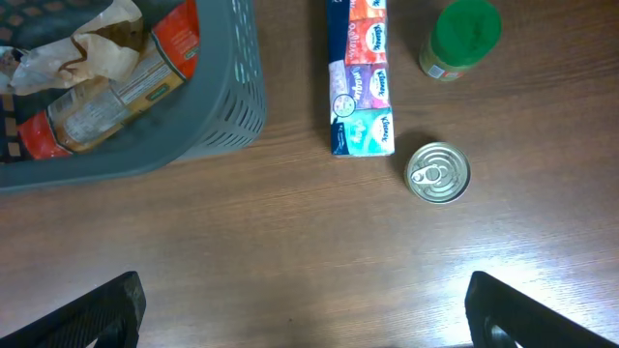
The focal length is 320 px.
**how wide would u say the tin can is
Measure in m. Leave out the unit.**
0.076

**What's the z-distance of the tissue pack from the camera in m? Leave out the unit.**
0.370

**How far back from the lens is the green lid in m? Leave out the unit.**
0.333

